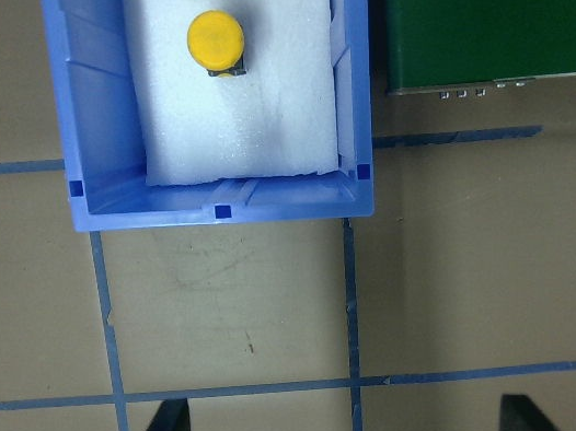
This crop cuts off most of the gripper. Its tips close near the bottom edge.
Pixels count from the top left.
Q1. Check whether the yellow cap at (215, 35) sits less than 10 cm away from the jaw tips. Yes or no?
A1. no

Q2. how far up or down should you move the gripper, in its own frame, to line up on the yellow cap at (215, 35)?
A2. up by 16.6 cm

